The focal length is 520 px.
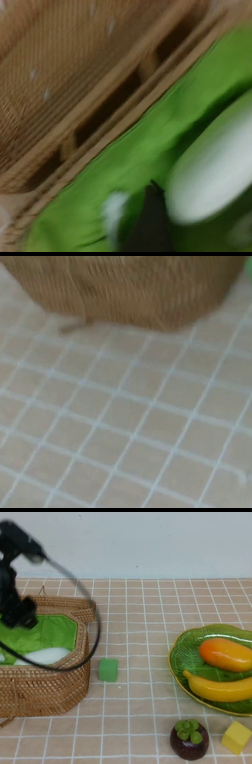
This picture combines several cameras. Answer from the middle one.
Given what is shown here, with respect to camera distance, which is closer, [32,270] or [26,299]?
[32,270]

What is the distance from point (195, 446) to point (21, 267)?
0.28 metres

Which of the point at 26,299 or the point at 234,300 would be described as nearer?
the point at 234,300

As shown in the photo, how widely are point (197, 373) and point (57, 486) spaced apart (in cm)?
17.8

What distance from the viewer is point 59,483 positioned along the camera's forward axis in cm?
52.6

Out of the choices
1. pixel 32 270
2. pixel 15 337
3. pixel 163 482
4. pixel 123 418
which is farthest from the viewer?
pixel 15 337

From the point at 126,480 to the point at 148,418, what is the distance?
0.07m

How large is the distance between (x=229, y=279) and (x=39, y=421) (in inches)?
10.13

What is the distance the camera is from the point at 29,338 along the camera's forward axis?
0.68 metres

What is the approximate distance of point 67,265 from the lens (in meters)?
0.54

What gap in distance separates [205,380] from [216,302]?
9.2 cm

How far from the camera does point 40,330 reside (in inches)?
26.56

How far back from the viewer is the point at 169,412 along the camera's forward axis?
0.51 metres

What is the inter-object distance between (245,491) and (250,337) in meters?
0.17

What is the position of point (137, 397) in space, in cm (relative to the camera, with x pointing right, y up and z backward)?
(1.2, -1.6, -54.3)

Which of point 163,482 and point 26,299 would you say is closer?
point 163,482

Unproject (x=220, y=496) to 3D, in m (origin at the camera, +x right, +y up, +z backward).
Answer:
(0.080, -0.098, -0.438)

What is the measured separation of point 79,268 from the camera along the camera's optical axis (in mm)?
537

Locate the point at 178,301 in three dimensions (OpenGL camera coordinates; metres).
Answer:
(0.053, 0.081, -0.532)

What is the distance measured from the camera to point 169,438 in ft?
1.63

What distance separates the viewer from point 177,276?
0.50 meters

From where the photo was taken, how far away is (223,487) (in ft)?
1.45

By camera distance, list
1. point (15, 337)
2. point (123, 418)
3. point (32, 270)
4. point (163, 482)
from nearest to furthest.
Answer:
point (163, 482) < point (123, 418) < point (32, 270) < point (15, 337)
